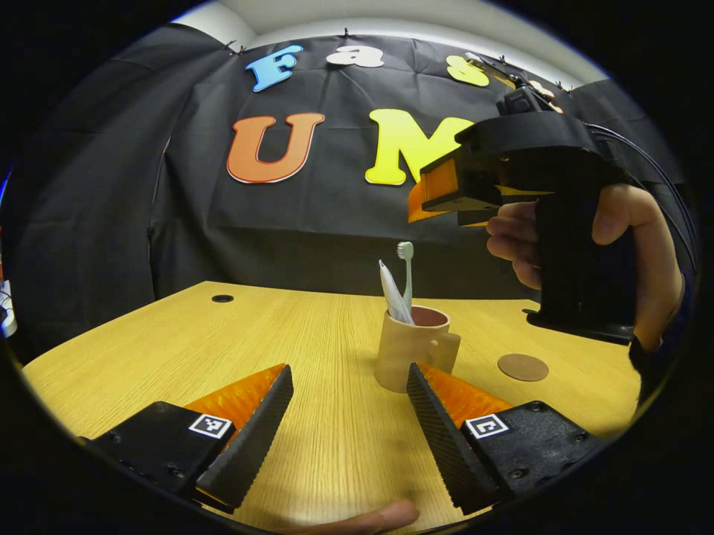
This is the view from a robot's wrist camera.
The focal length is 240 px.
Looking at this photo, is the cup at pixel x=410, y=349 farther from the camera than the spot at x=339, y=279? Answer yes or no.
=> No.
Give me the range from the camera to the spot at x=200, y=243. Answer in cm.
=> It's about 60.3 centimeters away.
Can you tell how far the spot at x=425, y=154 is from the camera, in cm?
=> It's 59.9 centimeters away.
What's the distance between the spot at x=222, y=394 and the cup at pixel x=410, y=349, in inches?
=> Roughly 7.2 inches.
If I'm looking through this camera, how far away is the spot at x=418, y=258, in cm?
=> I'd say 64.1 centimeters.
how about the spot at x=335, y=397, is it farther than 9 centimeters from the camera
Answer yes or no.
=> Yes.
